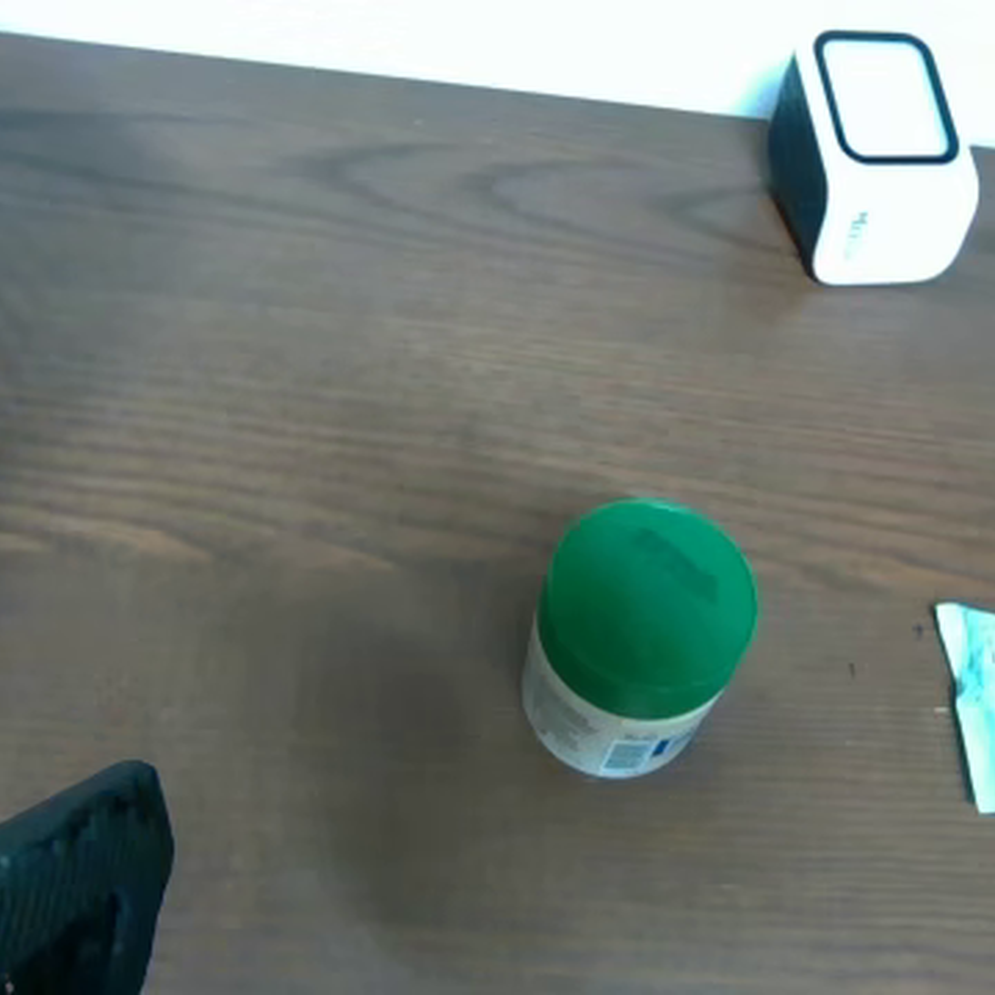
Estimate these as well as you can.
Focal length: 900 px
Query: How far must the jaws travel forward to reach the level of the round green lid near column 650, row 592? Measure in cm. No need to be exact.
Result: Looks like 16 cm.
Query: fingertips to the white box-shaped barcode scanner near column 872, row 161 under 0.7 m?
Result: Yes.
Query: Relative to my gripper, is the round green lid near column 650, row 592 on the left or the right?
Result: Right, I think.
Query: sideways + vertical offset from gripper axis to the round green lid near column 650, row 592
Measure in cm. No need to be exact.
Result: It's 2 cm to the right and 7 cm down in the gripper's frame.
